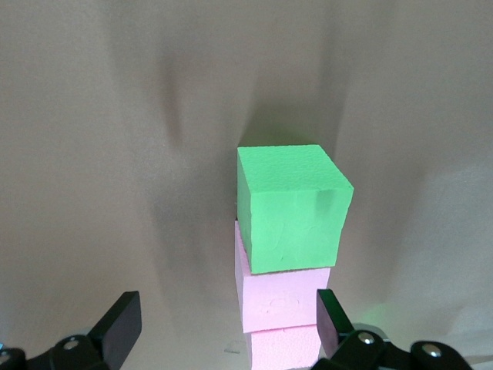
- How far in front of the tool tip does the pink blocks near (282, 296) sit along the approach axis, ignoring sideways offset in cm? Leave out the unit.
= 3.2
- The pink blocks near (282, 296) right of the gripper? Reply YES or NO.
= YES
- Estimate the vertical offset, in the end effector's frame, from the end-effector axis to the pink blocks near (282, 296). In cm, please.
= 1.7 down
